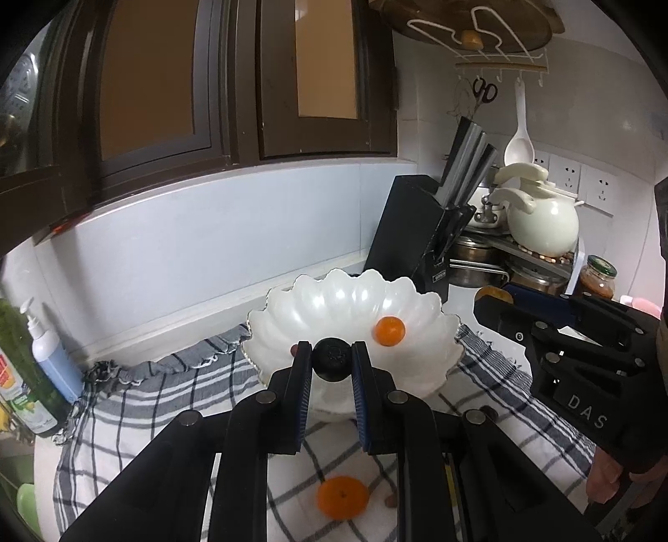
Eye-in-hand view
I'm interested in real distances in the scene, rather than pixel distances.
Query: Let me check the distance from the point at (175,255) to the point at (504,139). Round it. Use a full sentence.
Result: Measured in 3D, the distance from the point at (175,255) to the point at (504,139) is 0.66 m.
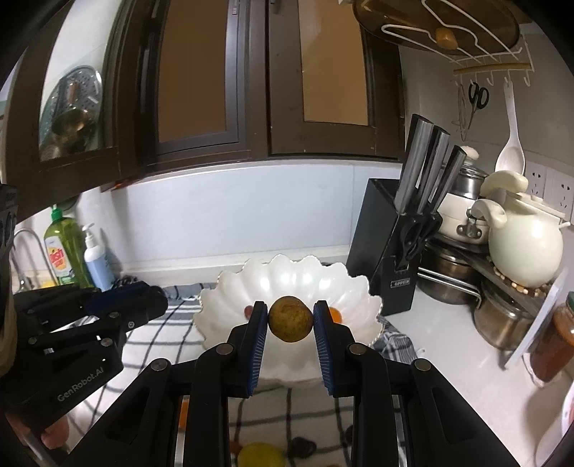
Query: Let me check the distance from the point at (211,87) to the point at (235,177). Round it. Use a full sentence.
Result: Measured in 3D, the distance from the point at (211,87) to the point at (235,177) is 0.30 m.
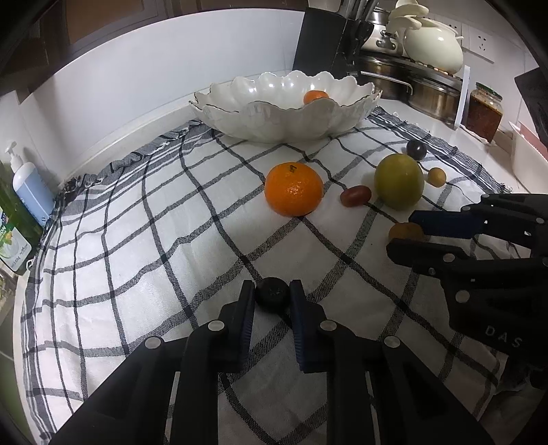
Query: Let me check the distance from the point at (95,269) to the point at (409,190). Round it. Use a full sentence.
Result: Measured in 3D, the distance from the point at (95,269) to the point at (409,190) is 0.30 m.
